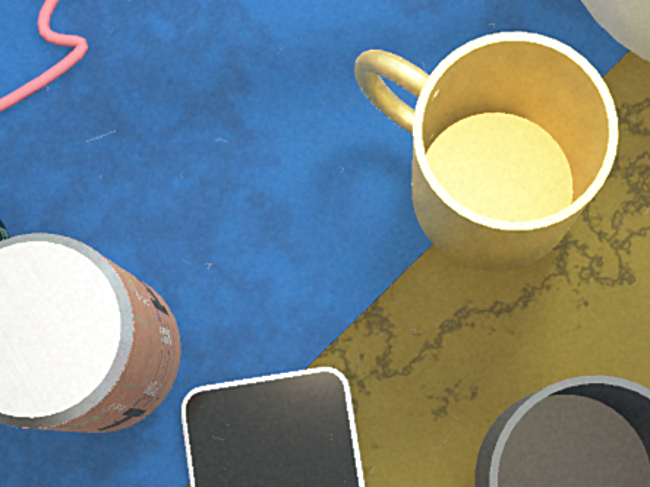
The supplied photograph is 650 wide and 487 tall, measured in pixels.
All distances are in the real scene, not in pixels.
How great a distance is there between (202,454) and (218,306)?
68 mm

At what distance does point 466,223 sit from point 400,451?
0.13m

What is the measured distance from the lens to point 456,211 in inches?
18.45

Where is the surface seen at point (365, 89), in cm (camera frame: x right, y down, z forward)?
(1.7, -6.7, 53.9)

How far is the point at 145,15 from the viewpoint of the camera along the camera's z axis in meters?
0.60

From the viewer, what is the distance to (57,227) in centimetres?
58.7

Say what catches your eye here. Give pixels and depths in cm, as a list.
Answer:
- mug [499, 144]: 57.6 cm
- can [57, 338]: 46.6 cm

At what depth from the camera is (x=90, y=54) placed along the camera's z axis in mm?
600

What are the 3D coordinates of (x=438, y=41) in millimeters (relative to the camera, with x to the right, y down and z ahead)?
(54, -96, 591)

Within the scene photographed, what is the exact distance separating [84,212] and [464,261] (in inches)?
7.07

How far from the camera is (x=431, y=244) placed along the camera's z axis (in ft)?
1.89

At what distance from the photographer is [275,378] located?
56.1cm

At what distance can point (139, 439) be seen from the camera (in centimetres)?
56.8

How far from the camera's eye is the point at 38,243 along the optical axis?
473 millimetres
